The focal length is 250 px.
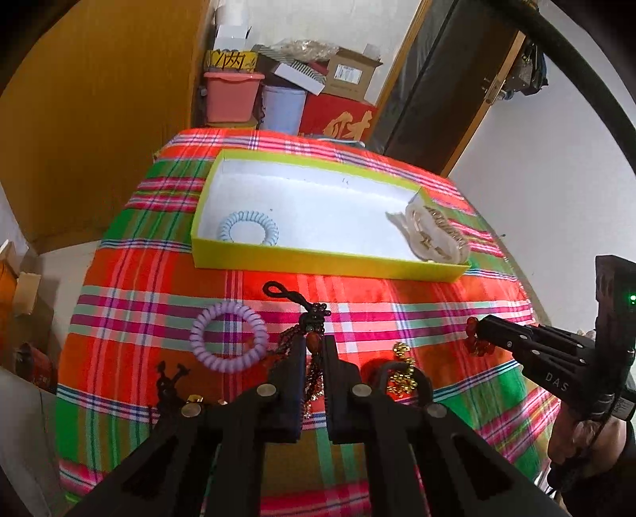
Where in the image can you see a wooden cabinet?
(99, 119)

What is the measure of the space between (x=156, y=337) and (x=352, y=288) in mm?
162

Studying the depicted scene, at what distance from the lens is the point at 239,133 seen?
1.122 ft

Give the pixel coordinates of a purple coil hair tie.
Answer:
(229,336)

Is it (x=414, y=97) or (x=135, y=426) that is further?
(x=414, y=97)

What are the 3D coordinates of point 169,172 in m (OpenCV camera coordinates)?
(-0.181, -0.131, 0.243)

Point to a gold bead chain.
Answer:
(405, 384)

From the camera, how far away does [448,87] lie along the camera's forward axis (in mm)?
1255

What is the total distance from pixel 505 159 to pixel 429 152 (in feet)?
2.23

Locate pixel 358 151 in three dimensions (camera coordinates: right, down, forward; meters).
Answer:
(0.081, -0.235, 0.409)

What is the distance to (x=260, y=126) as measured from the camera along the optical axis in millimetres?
877

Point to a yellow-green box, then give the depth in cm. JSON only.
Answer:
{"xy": [326, 264], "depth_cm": 19.6}

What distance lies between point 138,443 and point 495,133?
225.4 cm

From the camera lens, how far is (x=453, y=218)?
0.36 meters

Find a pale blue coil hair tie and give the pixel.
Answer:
[248, 227]

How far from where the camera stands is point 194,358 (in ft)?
0.46

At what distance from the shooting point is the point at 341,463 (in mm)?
124

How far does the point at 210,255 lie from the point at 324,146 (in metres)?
0.31

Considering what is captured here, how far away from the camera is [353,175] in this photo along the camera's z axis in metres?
0.29

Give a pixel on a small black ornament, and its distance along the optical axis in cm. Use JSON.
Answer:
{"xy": [168, 391], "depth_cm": 11.4}

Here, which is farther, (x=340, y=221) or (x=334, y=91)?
(x=334, y=91)

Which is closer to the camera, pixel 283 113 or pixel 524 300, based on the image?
pixel 524 300

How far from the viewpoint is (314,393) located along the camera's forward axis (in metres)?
0.12
